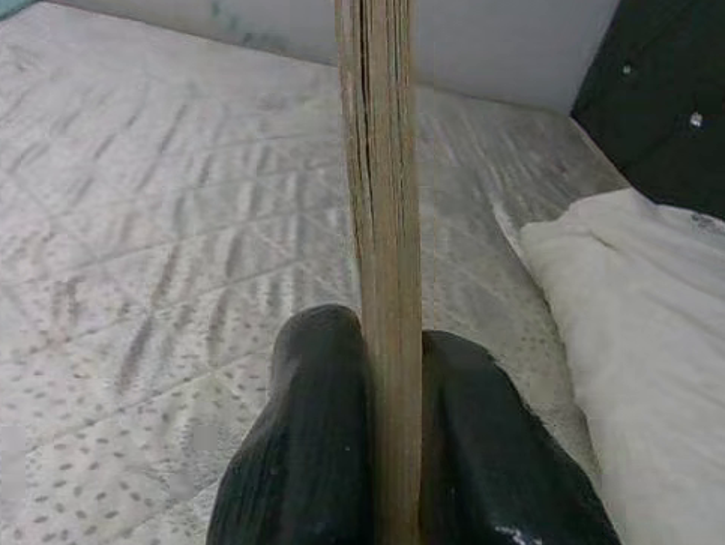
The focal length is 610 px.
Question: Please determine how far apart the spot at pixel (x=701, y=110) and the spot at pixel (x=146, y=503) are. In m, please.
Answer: 1.052 m

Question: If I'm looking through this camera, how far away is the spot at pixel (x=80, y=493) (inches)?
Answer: 17.1 in

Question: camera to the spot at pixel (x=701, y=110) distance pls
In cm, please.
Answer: 105.7 cm

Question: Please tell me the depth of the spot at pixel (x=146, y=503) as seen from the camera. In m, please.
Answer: 0.442 m

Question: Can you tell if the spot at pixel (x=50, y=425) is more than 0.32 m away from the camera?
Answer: Yes

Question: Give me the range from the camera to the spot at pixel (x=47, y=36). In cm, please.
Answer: 113.8 cm

